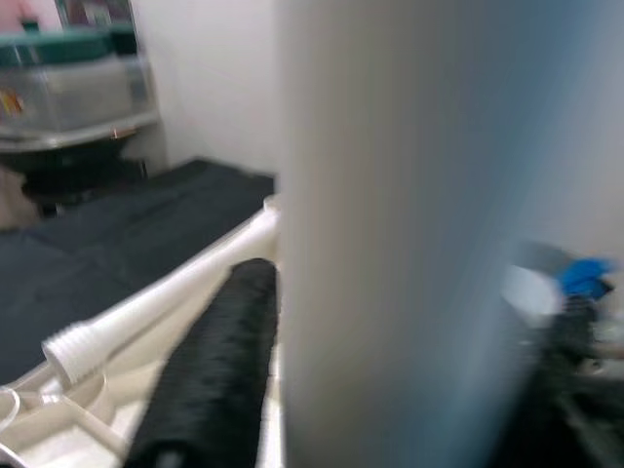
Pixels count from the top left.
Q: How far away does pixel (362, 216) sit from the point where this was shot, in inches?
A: 2.3 in
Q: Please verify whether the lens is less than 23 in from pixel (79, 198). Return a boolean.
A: False
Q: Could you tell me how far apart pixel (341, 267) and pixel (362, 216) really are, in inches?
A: 0.4 in
